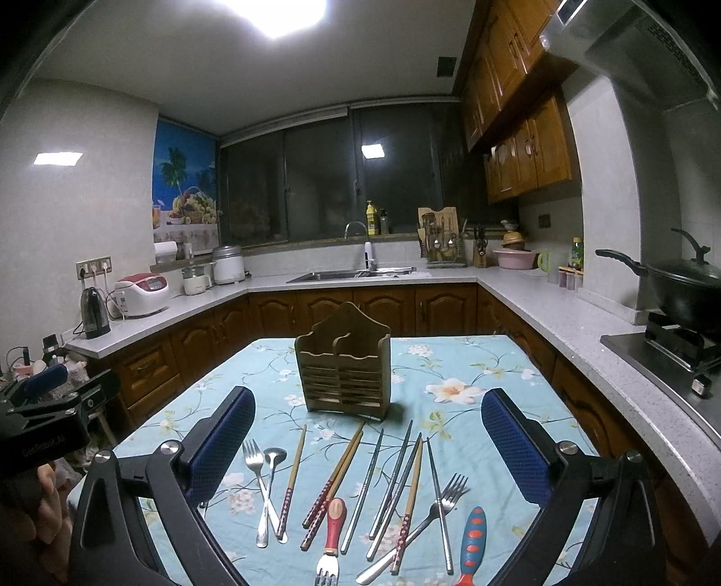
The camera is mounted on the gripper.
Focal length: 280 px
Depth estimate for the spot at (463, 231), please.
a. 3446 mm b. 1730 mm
b. 1730 mm
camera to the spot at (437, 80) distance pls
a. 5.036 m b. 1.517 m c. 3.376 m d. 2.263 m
b. 1.517 m
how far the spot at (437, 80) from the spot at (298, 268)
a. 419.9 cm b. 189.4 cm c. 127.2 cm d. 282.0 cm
b. 189.4 cm
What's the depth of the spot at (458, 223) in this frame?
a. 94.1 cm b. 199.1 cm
b. 199.1 cm
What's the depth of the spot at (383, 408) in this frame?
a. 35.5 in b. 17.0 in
b. 17.0 in
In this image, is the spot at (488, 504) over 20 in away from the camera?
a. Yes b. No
b. No
